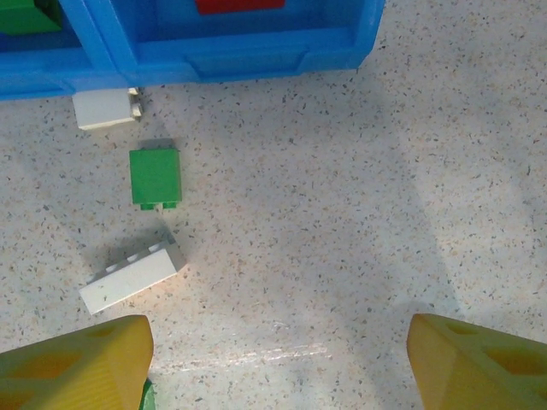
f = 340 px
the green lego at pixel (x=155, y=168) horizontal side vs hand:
Left.
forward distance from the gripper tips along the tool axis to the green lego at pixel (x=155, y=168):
15.4 centimetres.
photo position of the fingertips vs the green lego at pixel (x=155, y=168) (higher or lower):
Lower.
